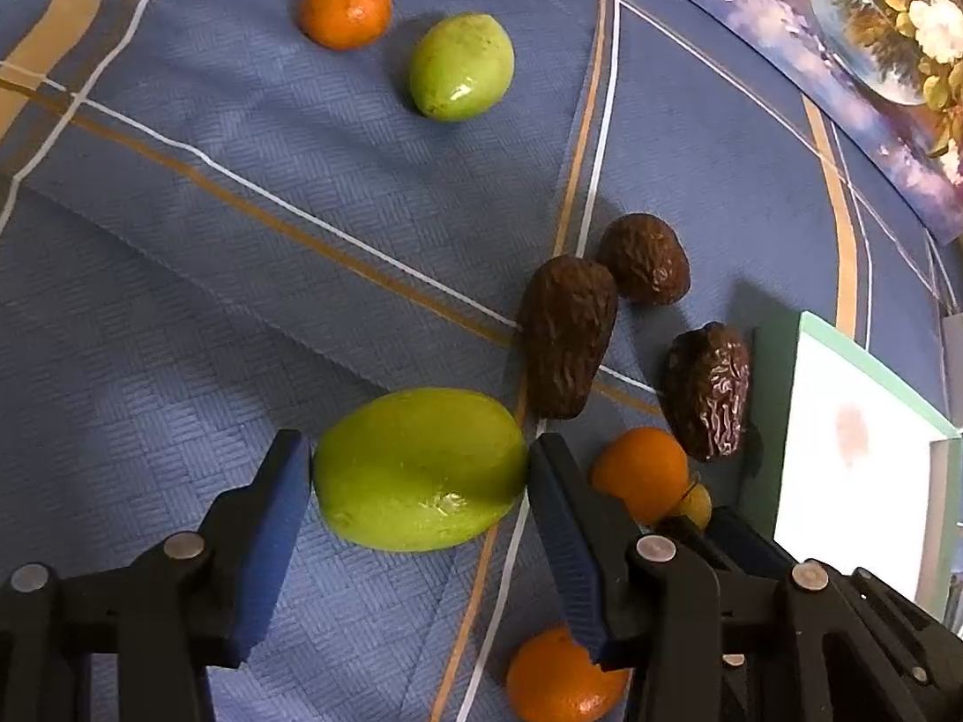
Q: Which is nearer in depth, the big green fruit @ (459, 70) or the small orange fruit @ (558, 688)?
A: That's the small orange fruit.
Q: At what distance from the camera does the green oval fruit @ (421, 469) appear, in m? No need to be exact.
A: The green oval fruit @ (421, 469) sits about 0.11 m away.
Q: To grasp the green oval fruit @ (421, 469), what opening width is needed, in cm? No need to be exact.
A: About 5 cm, judging by the image.
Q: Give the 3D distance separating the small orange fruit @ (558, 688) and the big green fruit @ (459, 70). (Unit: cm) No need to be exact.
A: ~20 cm
